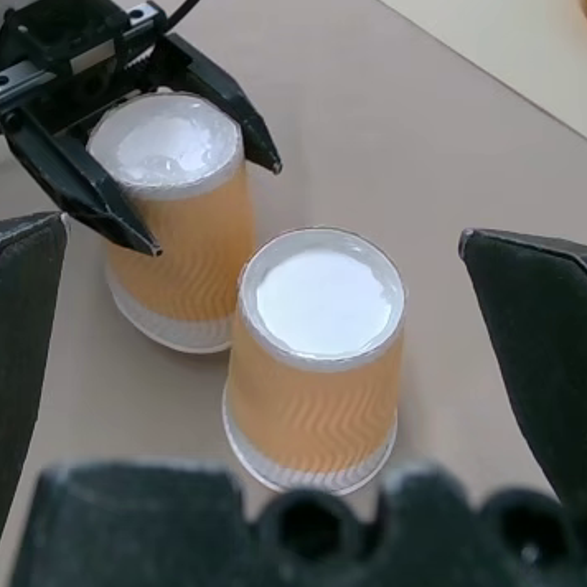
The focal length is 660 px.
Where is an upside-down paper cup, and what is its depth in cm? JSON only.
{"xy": [177, 218], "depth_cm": 23.3}
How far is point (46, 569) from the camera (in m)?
0.04
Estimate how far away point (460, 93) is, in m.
0.39
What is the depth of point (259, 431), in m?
0.23
